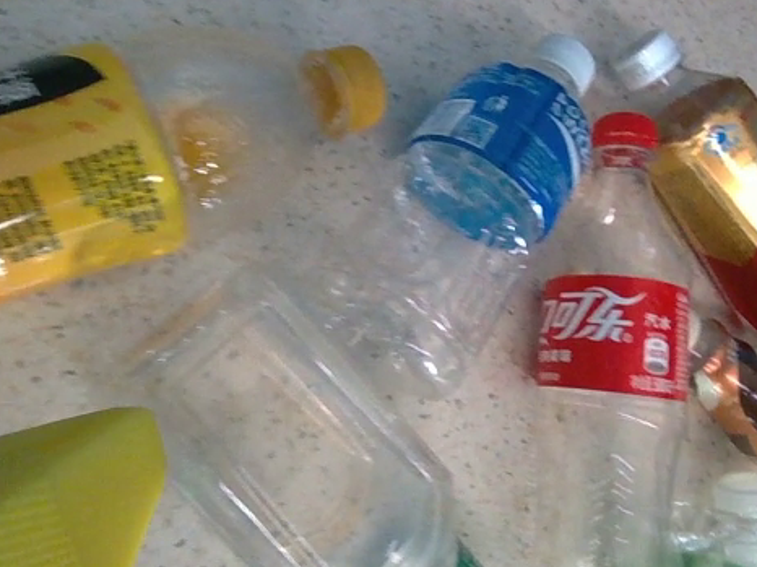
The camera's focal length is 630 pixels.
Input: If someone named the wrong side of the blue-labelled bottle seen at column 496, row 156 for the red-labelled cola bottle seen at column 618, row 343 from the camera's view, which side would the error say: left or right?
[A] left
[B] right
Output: [A] left
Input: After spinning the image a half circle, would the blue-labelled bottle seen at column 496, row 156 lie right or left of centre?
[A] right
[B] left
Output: [B] left
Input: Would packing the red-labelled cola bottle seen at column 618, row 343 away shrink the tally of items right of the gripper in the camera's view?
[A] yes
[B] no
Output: [A] yes
